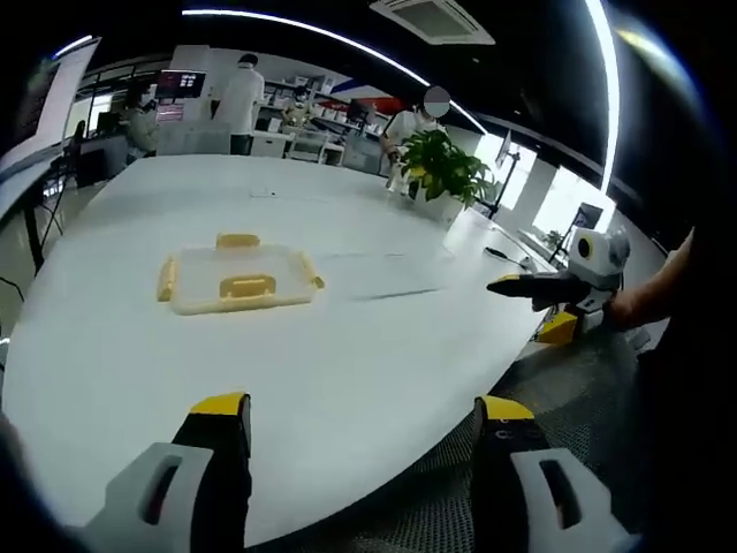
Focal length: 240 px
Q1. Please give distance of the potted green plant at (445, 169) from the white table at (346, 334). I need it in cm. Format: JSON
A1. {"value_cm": 72.2}

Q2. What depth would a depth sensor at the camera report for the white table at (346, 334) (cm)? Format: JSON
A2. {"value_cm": 26.0}

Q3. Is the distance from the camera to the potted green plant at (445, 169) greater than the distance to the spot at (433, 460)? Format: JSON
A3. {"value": true}

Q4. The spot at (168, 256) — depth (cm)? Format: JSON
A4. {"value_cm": 24.8}

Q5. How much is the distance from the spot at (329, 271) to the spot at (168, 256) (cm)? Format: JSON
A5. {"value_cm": 23.5}

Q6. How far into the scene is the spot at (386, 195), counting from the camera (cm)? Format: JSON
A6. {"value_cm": 95.7}

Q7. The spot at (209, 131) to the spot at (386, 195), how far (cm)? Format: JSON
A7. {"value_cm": 114.2}

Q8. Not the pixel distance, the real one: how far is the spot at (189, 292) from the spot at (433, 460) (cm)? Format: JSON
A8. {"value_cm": 29.6}

